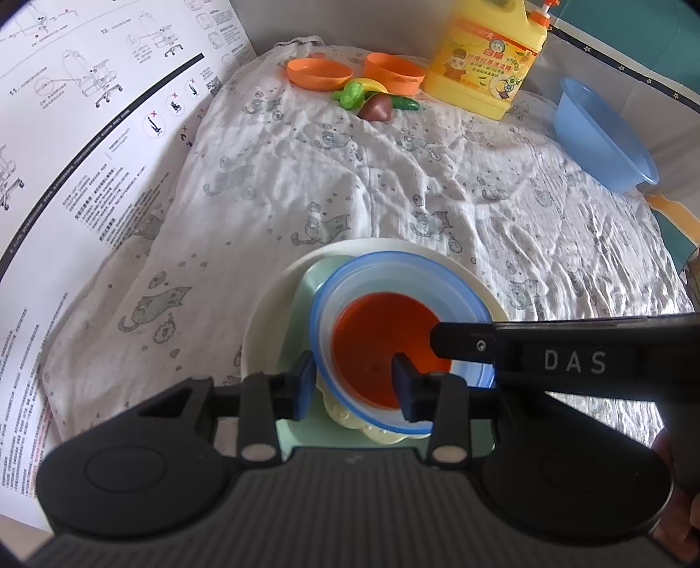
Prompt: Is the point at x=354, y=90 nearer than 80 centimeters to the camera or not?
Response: Yes

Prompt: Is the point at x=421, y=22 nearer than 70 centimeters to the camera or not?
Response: Yes

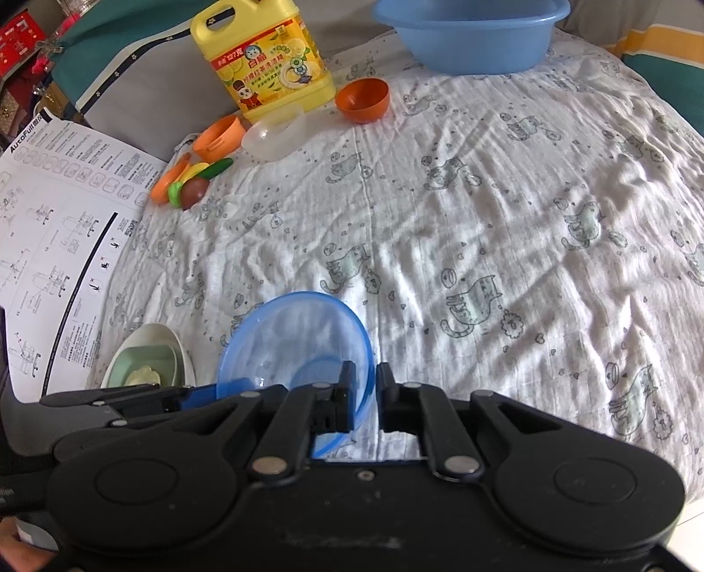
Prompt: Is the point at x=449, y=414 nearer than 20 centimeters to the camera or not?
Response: Yes

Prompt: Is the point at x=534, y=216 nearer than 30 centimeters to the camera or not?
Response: Yes

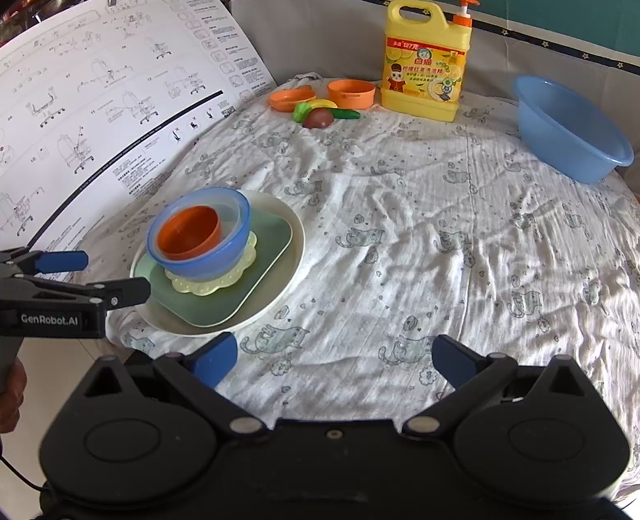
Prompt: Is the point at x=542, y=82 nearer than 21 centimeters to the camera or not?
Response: No

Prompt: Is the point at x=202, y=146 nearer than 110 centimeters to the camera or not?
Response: Yes

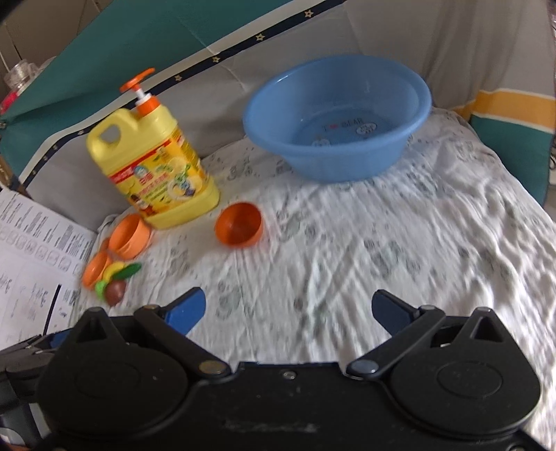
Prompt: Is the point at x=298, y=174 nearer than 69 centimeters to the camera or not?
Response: Yes

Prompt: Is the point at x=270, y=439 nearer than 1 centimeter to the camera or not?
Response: No

